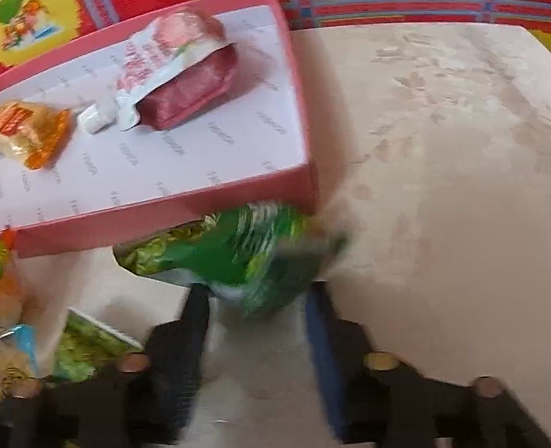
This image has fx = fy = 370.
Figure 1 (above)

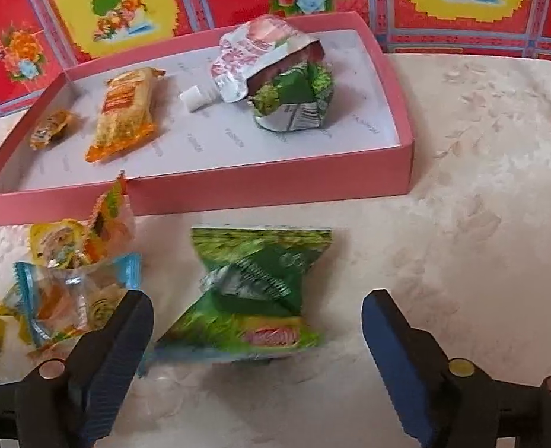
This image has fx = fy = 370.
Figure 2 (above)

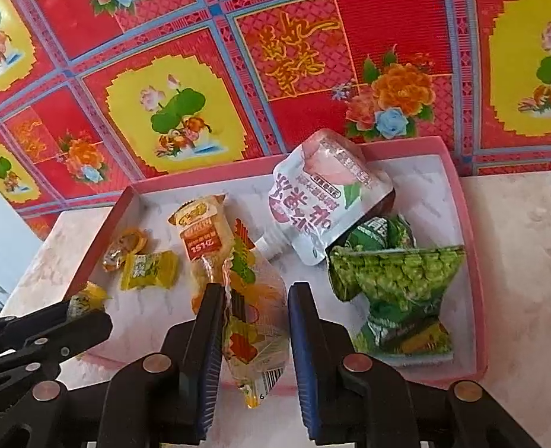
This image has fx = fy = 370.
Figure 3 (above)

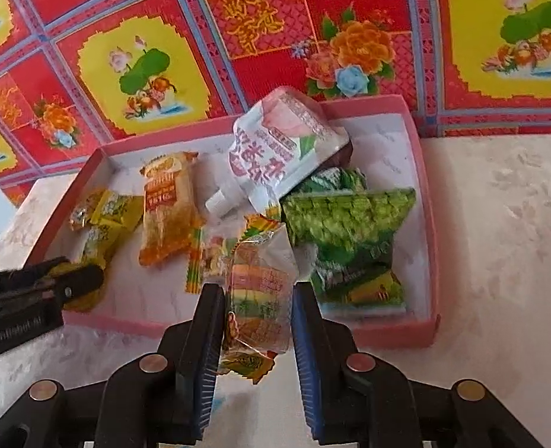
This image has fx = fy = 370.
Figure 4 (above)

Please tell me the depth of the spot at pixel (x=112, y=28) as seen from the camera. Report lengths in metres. About 0.23 meters
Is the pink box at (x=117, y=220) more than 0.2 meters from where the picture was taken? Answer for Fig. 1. No
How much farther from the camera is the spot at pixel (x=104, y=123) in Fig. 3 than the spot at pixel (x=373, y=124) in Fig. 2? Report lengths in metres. 0.08 meters
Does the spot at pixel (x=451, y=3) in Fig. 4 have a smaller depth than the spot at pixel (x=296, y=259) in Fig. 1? No
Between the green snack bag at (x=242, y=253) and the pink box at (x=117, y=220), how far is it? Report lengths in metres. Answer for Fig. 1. About 0.06 meters
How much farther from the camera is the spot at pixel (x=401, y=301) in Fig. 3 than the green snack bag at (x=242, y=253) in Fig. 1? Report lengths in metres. 0.05 meters
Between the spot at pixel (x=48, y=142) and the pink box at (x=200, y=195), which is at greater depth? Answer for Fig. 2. The spot at pixel (x=48, y=142)
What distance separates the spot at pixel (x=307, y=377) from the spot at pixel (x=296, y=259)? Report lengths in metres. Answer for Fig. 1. About 0.04 meters
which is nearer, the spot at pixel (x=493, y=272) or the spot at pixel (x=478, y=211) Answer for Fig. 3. The spot at pixel (x=493, y=272)
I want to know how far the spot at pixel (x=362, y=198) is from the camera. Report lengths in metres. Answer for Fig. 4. About 0.17 meters
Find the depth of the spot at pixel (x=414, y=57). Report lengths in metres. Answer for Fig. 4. About 0.21 meters
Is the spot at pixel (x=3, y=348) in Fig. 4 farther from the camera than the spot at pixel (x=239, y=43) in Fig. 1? No
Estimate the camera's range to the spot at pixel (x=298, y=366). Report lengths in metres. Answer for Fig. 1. About 0.12 meters
